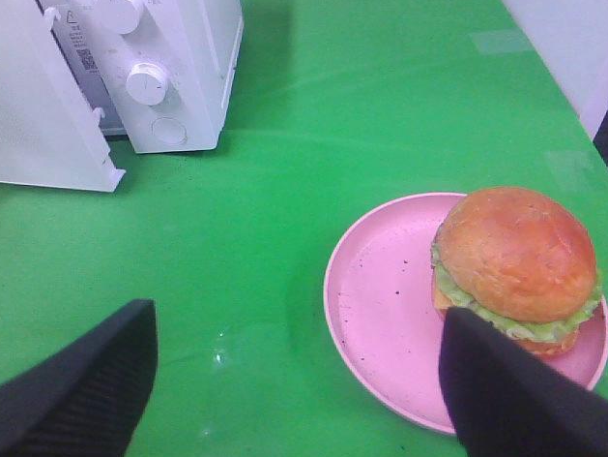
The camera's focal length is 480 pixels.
Distance, the surface at [114, 171] to the surface at [59, 178] (cm)? No need to be exact. Answer: approx. 6 cm
Distance, the surface at [357, 253] to the surface at [492, 196] (cm)? No need to be exact. Answer: approx. 13 cm
Distance, the surface at [163, 209] to the surface at [467, 131] (cm)? No need to be exact. Answer: approx. 34 cm
Order the surface at [135, 369] and the surface at [357, 253] by distance to the camera: which is closest? Answer: the surface at [135, 369]
Work out how far the surface at [59, 178] is from the camera's viewpoint. Measure in cm. No need to be exact. Answer: approx. 50 cm
Depth-wise, the surface at [492, 196] or the surface at [467, 131]: which comes first? Answer: the surface at [492, 196]
Tell me the distance from the viewpoint to the surface at [163, 209]. Measure in cm. No need to be exact. Answer: approx. 49 cm
